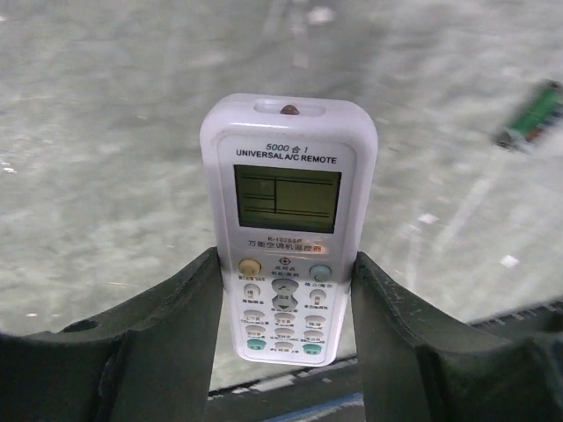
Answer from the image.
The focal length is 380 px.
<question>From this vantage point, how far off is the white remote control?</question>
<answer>10.2 cm</answer>
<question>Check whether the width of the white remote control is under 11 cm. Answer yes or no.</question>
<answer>yes</answer>
